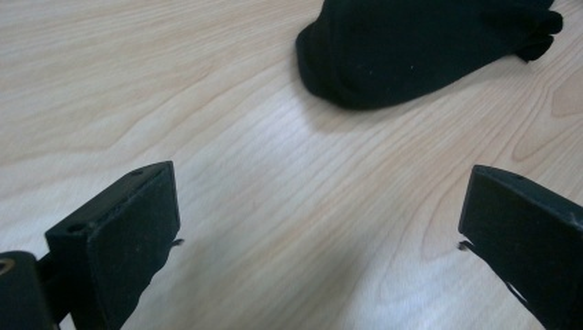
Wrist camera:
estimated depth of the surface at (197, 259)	11.2 centimeters.
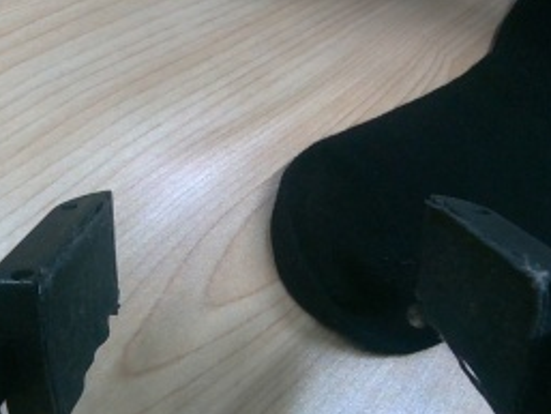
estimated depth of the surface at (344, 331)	13.2 centimeters.
